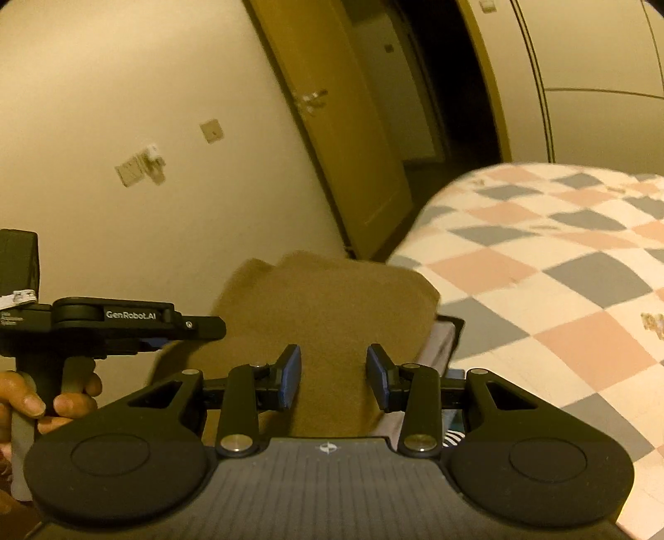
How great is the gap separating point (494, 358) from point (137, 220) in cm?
114.2

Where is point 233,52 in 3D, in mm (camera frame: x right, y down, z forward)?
(-467, -1091, 1123)

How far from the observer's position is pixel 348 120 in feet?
5.364

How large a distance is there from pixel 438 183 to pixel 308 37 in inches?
66.19

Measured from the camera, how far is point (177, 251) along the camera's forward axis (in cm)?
109.5

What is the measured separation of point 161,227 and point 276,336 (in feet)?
3.480

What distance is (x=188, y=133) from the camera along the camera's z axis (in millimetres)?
1053

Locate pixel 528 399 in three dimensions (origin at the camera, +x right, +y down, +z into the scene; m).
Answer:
(0.054, 0.032, 0.068)

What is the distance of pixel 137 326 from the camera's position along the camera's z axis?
16.6 centimetres

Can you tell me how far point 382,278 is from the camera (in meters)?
0.228

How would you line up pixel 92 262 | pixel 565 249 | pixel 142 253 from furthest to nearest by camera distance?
pixel 142 253
pixel 92 262
pixel 565 249

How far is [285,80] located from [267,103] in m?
0.159

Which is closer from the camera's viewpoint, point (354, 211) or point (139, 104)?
point (139, 104)

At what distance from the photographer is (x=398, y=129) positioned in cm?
297.2

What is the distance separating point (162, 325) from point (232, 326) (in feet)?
0.165

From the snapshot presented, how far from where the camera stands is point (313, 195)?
64.67 inches

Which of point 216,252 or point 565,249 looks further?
point 216,252

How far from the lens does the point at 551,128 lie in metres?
1.335

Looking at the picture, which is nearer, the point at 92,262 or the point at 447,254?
the point at 447,254

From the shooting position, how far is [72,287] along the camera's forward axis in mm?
777

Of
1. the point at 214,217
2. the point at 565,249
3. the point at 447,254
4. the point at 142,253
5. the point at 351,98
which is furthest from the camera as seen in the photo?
the point at 351,98

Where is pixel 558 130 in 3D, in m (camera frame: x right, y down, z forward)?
(1.353, -0.903, 1.314)

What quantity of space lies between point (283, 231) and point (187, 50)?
1006mm
